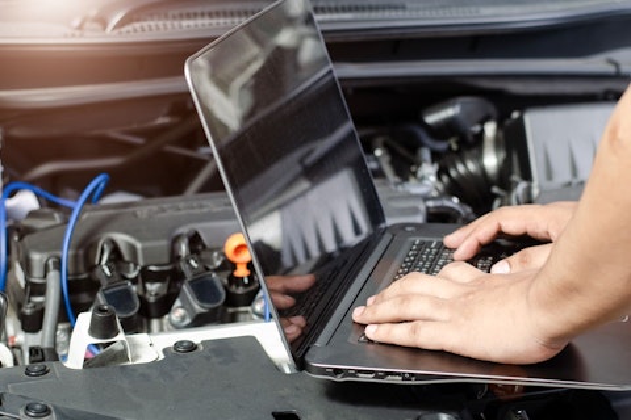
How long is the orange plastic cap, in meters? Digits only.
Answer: 0.04
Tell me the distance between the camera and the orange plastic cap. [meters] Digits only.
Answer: 1.40
